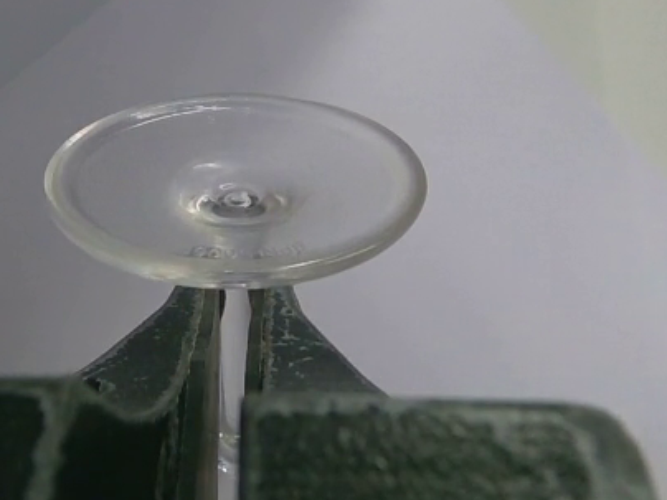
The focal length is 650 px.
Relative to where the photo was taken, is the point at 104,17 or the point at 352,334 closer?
the point at 352,334

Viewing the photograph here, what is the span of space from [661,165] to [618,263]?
119mm

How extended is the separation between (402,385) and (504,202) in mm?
217

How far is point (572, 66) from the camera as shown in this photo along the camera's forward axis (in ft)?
2.381

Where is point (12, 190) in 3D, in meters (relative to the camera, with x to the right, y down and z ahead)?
(-0.365, -0.067, 0.700)

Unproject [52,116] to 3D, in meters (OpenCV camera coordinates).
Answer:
(-0.325, -0.154, 0.710)

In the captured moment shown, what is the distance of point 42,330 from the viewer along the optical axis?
677 mm

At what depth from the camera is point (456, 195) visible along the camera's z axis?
2.271 ft

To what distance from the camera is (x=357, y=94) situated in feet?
2.304

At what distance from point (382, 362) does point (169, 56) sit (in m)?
0.410

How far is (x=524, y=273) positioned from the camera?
0.686 metres

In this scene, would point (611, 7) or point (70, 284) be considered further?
point (611, 7)

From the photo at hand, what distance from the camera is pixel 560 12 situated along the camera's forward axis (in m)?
0.733

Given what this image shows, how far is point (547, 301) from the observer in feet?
2.245

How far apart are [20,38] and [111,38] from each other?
10.1cm

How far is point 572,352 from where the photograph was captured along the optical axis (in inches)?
26.77

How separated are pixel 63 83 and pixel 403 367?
49.5cm

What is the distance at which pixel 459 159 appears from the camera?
69.7cm

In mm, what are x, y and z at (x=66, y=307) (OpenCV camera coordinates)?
(-287, 63, 678)

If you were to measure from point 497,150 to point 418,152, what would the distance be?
83 millimetres
